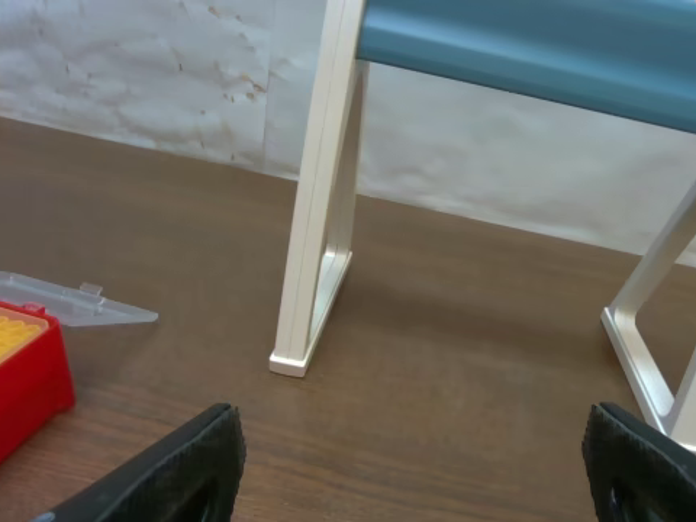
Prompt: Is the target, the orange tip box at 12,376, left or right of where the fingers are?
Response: Left.

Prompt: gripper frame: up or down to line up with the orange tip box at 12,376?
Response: Down.

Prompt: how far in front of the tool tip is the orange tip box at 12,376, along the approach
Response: About 10.1 centimeters.

